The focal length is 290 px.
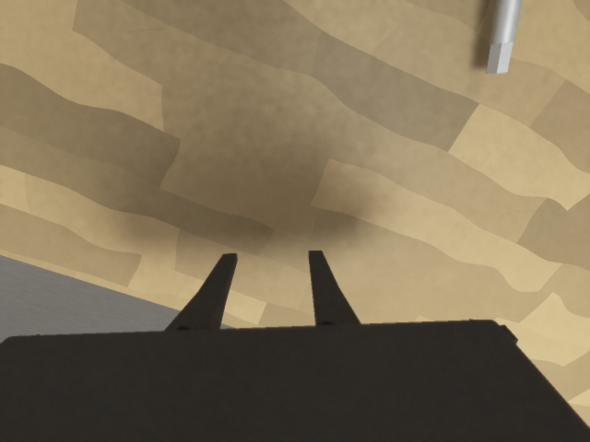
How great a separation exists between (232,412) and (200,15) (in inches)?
5.09

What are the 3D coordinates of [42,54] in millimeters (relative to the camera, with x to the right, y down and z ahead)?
(-100, -66, 116)

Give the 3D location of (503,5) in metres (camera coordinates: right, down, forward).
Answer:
(0.072, -0.075, 0.101)

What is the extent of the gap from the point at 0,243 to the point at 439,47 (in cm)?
22.9

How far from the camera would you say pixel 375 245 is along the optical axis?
0.16 meters

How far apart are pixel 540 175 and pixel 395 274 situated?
3.33 inches

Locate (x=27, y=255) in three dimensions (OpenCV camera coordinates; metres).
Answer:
(-0.142, 0.018, 0.155)

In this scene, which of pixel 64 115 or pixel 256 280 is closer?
pixel 64 115

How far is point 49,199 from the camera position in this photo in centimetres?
14.2

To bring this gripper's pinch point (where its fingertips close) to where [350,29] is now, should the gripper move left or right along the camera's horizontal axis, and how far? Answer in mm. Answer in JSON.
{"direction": "right", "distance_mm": 32}

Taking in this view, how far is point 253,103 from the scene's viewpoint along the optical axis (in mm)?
125

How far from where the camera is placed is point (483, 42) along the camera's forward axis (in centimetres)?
11.7

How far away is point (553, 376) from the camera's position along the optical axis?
204 millimetres

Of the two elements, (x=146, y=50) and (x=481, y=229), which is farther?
(x=481, y=229)

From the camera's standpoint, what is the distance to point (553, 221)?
0.15 meters

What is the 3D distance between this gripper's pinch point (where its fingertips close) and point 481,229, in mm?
110

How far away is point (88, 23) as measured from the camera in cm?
11.2

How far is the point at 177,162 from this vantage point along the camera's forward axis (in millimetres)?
135

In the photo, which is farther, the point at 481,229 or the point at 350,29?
the point at 481,229

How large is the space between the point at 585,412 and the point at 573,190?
19.8cm

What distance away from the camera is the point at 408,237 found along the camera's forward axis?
0.15 meters

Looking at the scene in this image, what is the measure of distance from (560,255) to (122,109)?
0.764ft

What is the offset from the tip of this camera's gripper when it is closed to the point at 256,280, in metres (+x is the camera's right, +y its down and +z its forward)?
(-0.012, 0.018, 0.032)

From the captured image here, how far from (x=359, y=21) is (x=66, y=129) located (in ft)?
0.43
